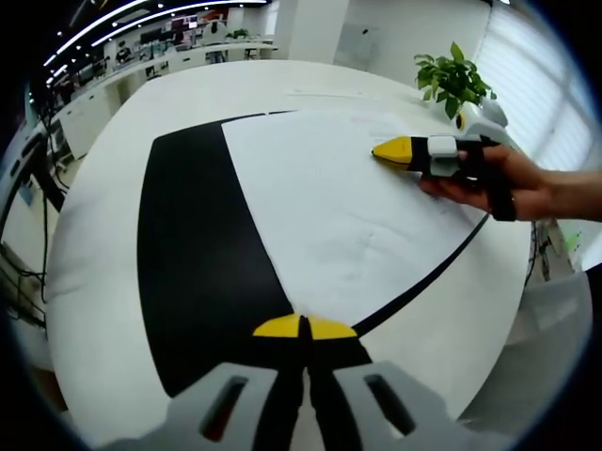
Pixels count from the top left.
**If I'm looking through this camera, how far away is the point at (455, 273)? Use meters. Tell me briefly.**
From the viewpoint of this photo, the point at (455, 273) is 0.163 m away.

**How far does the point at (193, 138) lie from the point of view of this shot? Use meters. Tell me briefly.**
The camera sees the point at (193, 138) at a depth of 0.223 m.

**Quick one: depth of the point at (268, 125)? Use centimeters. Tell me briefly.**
From the lens, the point at (268, 125) is about 25.5 cm away.

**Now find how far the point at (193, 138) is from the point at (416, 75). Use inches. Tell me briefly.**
The point at (193, 138) lies at a distance from the point at (416, 75) of about 113.3 in.

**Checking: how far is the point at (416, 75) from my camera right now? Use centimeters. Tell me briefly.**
In camera coordinates, the point at (416, 75) has a depth of 171.1 cm.

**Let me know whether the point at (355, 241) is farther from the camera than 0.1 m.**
yes

